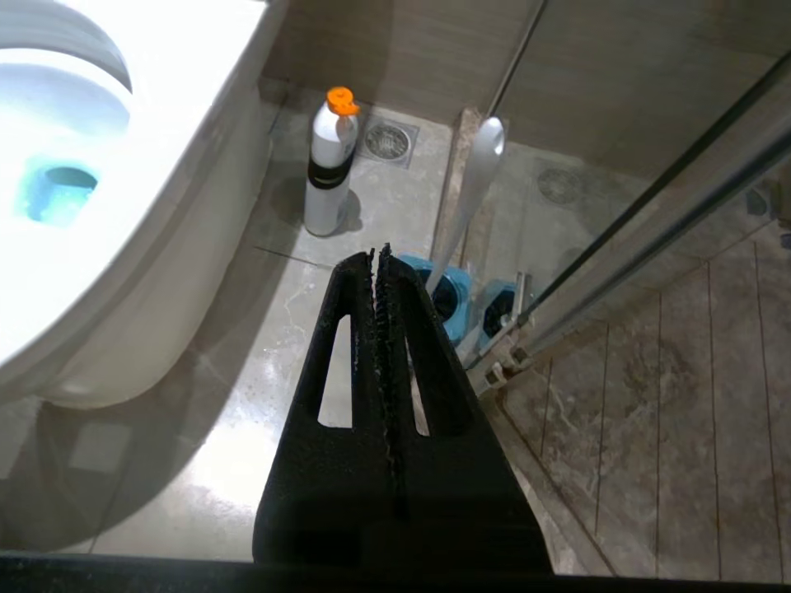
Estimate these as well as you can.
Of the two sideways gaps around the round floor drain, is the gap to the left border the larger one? yes
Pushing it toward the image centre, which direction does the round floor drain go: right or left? left
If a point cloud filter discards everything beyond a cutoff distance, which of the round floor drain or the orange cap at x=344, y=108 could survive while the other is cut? the orange cap
